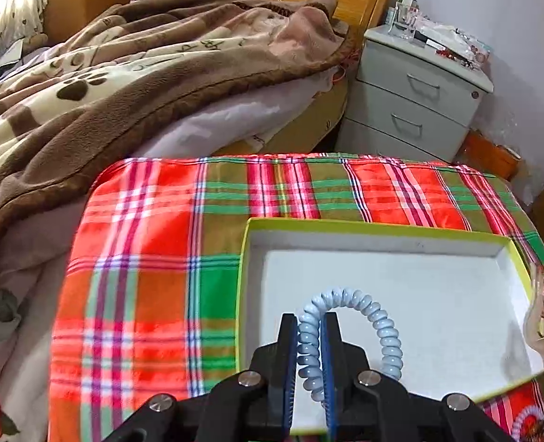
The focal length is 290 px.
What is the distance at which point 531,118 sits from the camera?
0.83 metres

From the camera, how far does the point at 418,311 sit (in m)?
0.21

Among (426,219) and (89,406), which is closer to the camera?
(89,406)

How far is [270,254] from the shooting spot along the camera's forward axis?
238 millimetres

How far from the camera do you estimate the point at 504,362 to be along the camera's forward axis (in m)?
0.18

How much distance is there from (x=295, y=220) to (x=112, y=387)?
18.7cm

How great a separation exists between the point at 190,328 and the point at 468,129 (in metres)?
0.90

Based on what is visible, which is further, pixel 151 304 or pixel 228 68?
pixel 228 68

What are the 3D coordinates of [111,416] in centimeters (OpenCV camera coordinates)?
(-11.5, 12.6, 14.1)

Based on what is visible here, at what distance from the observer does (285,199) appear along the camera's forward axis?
283 mm

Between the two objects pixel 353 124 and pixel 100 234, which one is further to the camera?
pixel 353 124

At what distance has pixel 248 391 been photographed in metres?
0.07

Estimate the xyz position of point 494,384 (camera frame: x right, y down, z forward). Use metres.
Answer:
(0.188, 0.139, 0.163)

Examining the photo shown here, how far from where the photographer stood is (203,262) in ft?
0.75

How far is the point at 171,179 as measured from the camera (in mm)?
283

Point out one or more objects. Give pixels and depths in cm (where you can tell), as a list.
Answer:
- brown blanket (76, 102)
- grey nightstand (414, 97): 72.9 cm
- shallow white box (452, 248): 24.9 cm
- plaid cloth (147, 280): 21.1 cm
- light blue spiral hair tie (382, 319)

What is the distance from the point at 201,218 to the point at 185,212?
16 mm

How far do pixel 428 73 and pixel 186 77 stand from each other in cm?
64.5
